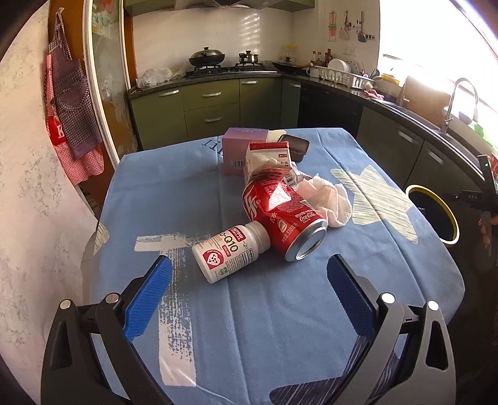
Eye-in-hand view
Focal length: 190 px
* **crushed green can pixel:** can't see any crushed green can
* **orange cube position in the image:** no orange cube in view
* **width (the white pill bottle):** 2 inches
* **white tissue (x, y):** 330,199
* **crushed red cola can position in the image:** 283,214
